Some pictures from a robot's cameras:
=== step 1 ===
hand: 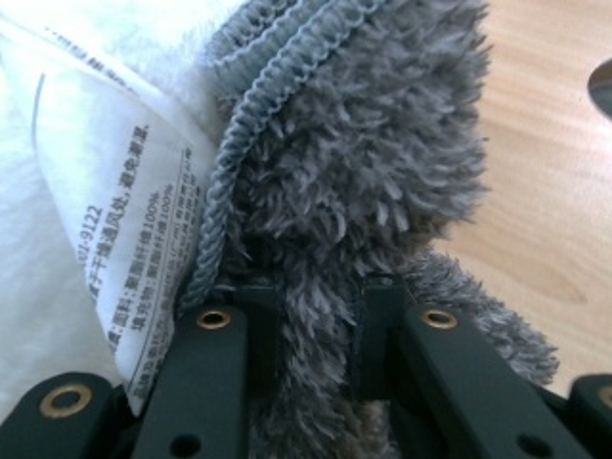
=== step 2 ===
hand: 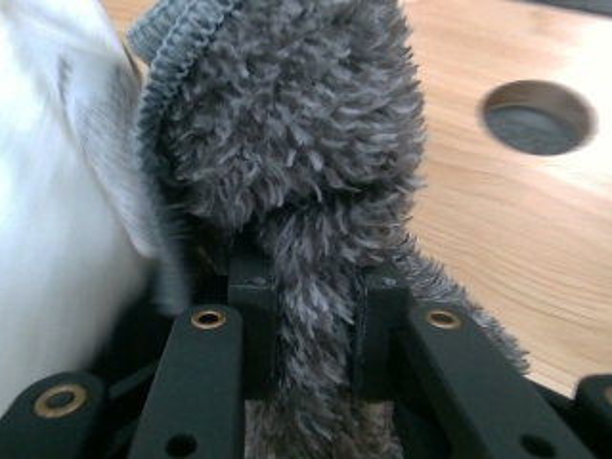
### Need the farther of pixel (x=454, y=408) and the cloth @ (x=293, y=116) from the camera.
The cloth @ (x=293, y=116).

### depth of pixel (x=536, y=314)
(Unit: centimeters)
About 16.2 cm.

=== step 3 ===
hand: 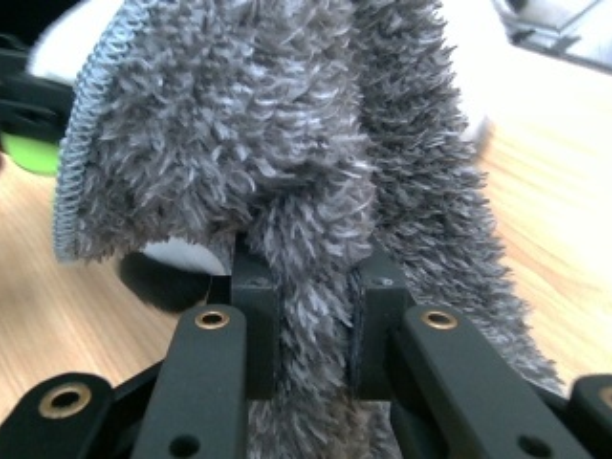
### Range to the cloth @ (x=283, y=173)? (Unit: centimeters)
About 7.9 cm.

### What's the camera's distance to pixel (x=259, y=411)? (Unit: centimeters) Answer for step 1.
About 8.7 cm.

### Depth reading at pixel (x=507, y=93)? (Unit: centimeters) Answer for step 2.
About 22.5 cm.

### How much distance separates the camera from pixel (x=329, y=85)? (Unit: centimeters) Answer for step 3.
About 7.9 cm.

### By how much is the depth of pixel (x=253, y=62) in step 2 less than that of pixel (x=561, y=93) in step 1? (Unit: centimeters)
12.1 cm.

